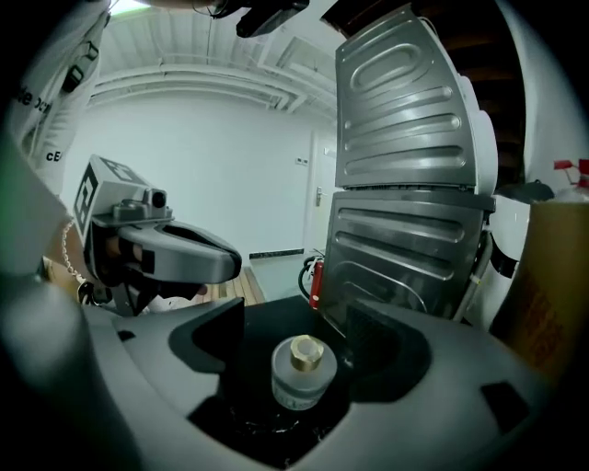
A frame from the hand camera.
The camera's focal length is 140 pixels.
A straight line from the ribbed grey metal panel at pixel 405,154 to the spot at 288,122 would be 199.0 centimetres long.
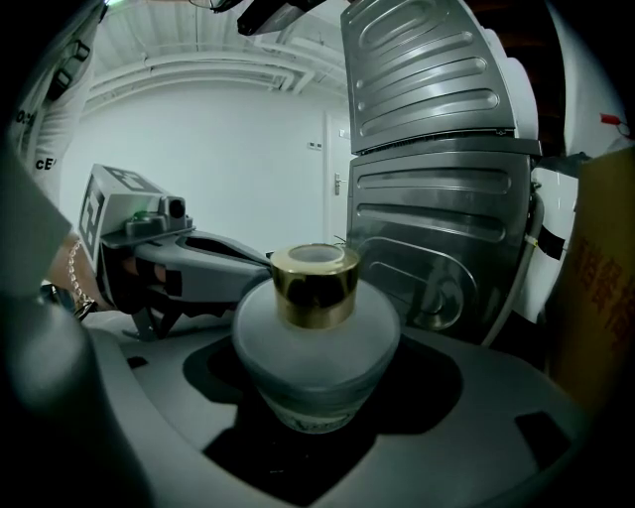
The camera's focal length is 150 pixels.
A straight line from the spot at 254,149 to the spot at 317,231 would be 132.1 centimetres long.
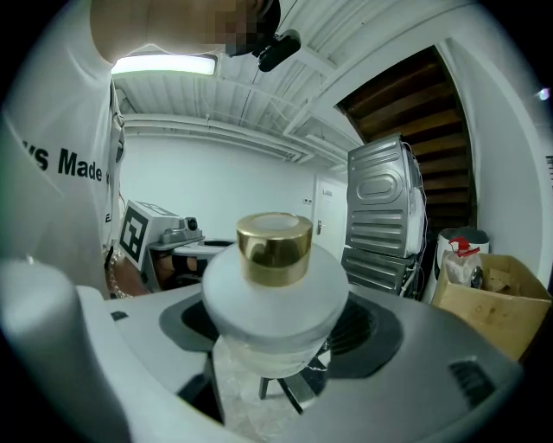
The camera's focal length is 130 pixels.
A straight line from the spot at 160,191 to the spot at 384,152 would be 258.0 centimetres long.
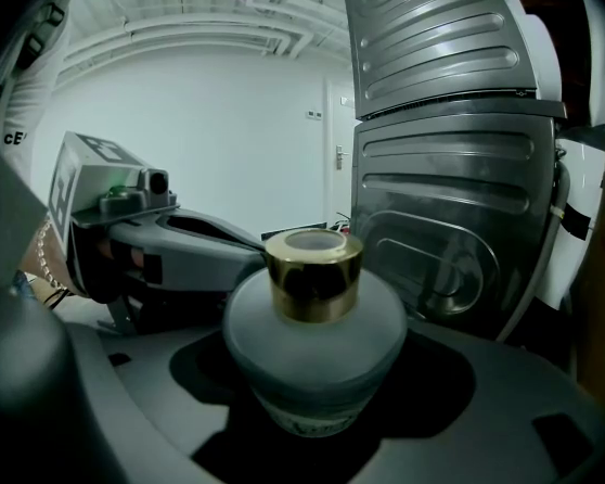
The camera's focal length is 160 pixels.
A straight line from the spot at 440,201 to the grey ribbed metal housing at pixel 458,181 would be 5.5 centimetres long.
